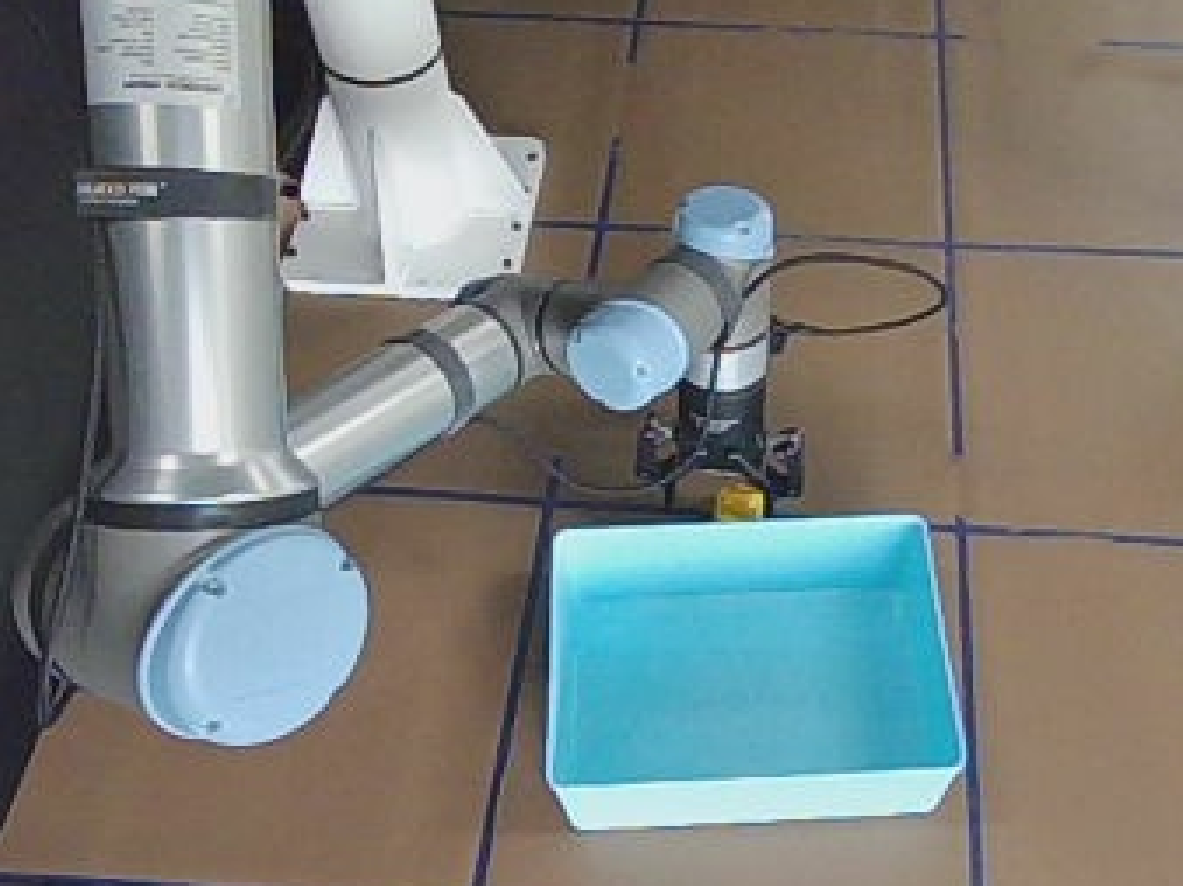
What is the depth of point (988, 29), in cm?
170.5
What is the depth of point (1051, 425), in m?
1.311
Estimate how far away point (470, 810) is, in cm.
107.3
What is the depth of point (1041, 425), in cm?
131.3
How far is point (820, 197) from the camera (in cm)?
151.1
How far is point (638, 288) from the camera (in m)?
0.927
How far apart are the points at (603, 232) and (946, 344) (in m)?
0.416
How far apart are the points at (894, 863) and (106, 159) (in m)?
0.753
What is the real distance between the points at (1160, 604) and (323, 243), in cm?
96.6
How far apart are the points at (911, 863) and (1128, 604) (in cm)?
33.3
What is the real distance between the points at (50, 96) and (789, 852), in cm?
96.3
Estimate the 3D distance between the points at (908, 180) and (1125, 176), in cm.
25.8
